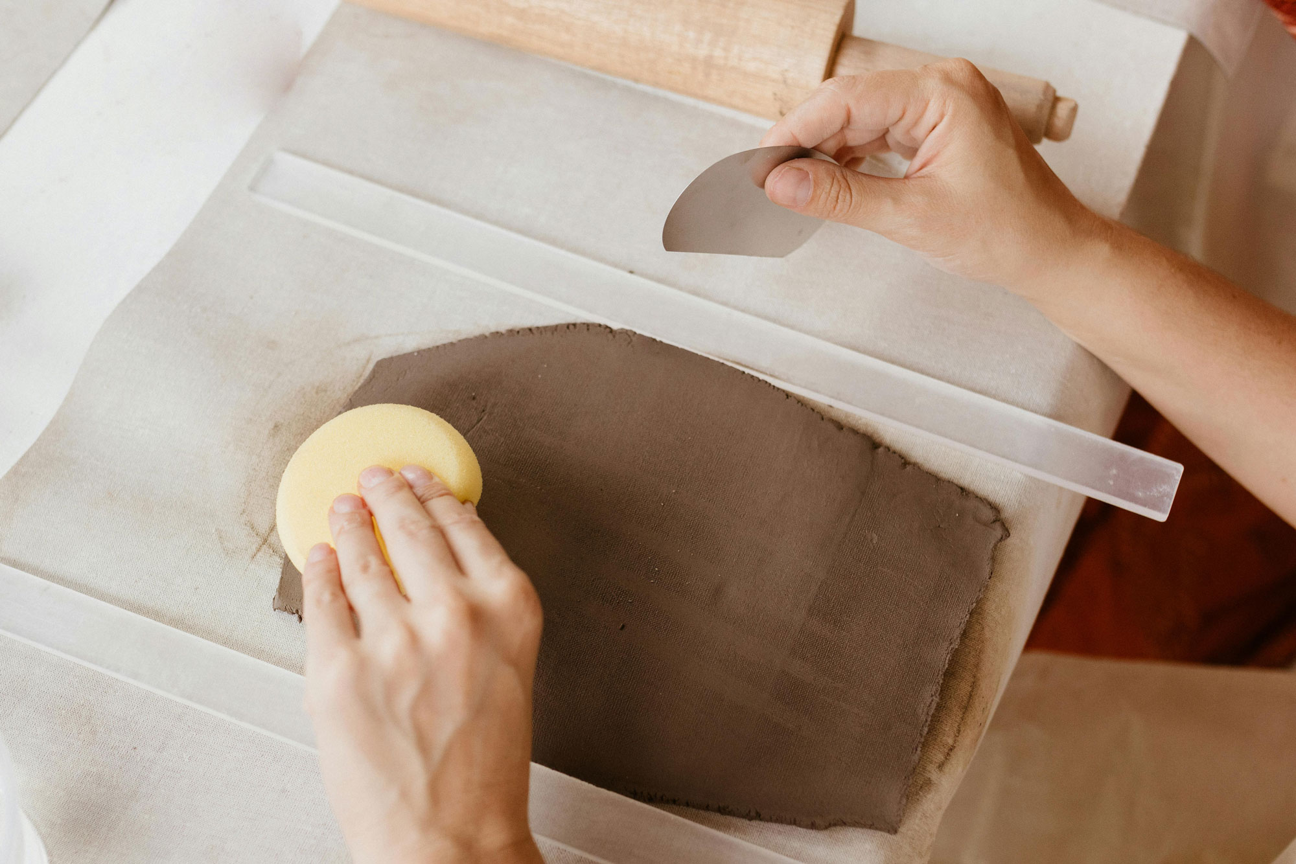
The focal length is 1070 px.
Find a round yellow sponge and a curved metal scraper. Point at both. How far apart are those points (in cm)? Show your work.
Round yellow sponge: pixel (363, 451), depth ≈ 42.6 cm
Curved metal scraper: pixel (739, 208), depth ≈ 45.9 cm
Gap across the image ≈ 18.4 cm
Depth gap = 45.9 − 42.6 = 3.3 cm
Distance = √(gap across the image² + depth gap²) = √(18.4² + 3.3²) = 18.7 cm
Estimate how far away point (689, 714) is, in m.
0.439
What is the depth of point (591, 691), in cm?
44.0
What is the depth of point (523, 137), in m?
0.549
